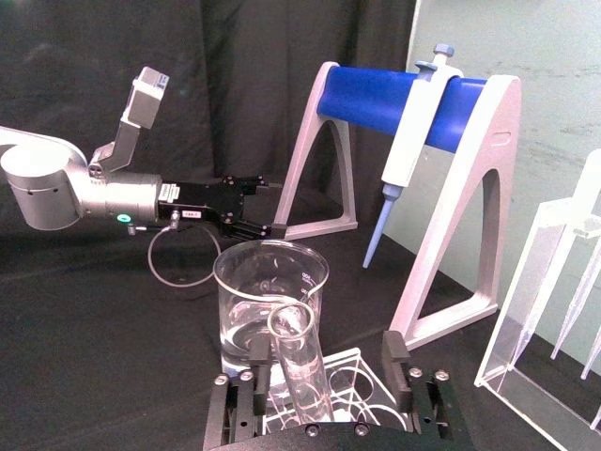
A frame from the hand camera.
### Which of the surface at x=266, y=233 and the surface at x=531, y=97 is at the greater distance from the camera?
[A] the surface at x=531, y=97
[B] the surface at x=266, y=233
[A]

### I'd like the distance from the camera to the surface at x=516, y=414.
[A] 602 millimeters
[B] 333 millimeters
[B]

### How far is the surface at x=123, y=396 from the surface at x=146, y=256?
[A] 248 millimeters
[B] 141 millimeters
[A]

